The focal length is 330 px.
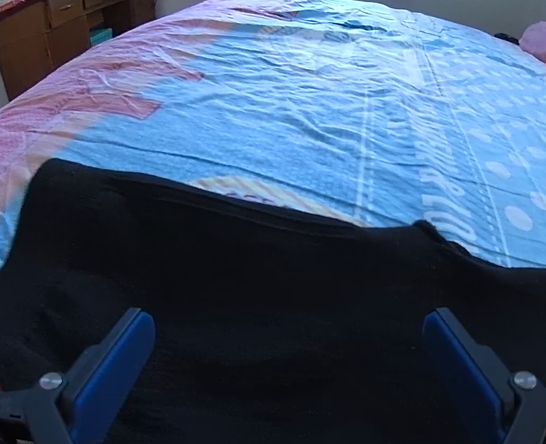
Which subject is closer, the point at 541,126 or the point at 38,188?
the point at 38,188

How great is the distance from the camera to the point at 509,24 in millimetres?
1556

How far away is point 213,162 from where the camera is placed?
9.73 inches

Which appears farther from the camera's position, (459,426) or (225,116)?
(225,116)

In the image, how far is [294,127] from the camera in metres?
0.299

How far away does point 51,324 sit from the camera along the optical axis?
0.402 ft

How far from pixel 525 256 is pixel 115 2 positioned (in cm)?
234.6

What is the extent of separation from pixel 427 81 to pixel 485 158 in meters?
0.213

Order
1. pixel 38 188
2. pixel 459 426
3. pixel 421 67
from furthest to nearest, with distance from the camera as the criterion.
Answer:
pixel 421 67
pixel 38 188
pixel 459 426

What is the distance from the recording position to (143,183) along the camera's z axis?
0.567ft

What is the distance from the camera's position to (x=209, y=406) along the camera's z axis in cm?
12.1

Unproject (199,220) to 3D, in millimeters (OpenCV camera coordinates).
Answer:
(-39, -1, 169)

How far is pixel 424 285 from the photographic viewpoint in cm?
16.7

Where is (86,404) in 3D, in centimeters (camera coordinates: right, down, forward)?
(-4.8, 4.6, 6.3)

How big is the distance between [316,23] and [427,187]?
2.068ft

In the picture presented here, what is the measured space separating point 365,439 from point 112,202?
0.173 m

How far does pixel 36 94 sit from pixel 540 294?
1.944ft

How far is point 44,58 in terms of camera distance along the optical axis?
1.229 m

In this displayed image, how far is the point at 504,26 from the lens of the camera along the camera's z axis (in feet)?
5.195

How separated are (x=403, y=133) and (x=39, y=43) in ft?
5.923

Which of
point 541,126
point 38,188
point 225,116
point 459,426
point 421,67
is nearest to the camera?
point 459,426

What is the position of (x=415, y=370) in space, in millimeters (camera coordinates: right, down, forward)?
(69, 74, 137)
